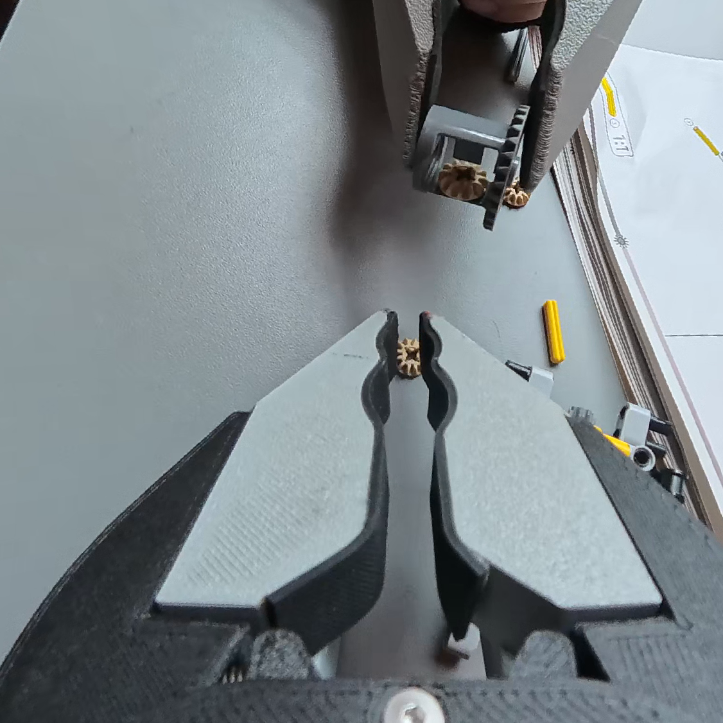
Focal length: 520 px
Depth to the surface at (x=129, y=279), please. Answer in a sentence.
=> I'd say 0.17 metres.
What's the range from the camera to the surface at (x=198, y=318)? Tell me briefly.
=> Roughly 0.17 metres.
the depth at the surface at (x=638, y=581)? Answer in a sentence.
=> That's 0.06 metres.
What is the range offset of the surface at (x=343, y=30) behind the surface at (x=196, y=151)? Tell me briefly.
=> by 0.03 metres
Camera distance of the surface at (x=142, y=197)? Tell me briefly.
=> About 0.18 metres from the camera.
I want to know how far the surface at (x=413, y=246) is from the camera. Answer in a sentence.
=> The surface at (x=413, y=246) sits about 0.19 metres away.
